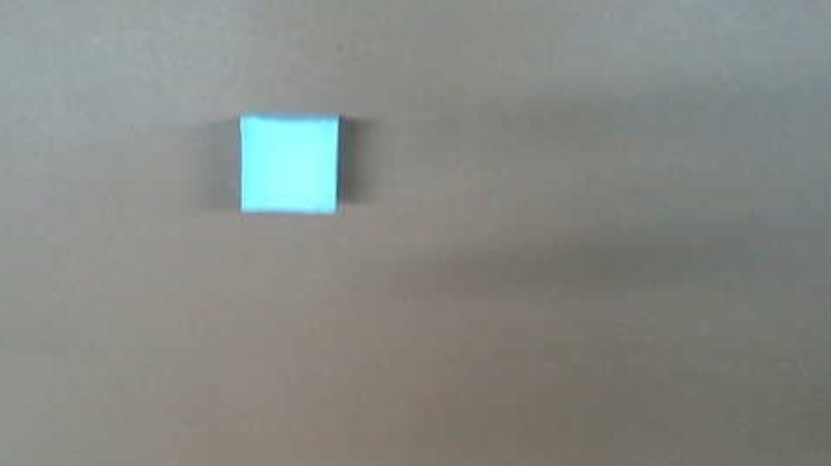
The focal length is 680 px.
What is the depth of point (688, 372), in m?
0.542
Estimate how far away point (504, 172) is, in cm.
49.2
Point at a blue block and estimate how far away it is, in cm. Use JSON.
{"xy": [288, 153], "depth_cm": 43.3}
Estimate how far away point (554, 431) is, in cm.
56.2
